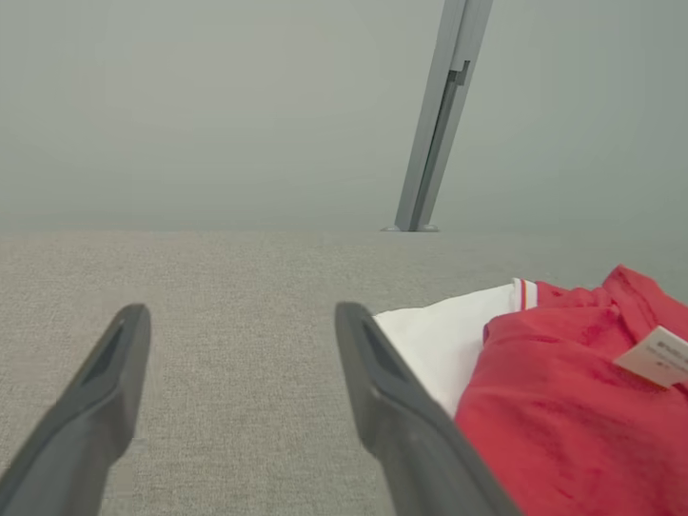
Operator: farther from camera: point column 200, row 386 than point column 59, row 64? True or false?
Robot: false
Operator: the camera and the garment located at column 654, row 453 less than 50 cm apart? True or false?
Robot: true
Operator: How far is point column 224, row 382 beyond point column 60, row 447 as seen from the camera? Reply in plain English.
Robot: 21.0 cm farther.
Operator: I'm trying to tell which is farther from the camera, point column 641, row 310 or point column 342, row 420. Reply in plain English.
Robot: I think point column 641, row 310.
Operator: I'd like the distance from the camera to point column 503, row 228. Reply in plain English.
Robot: Close to 91.0 cm.
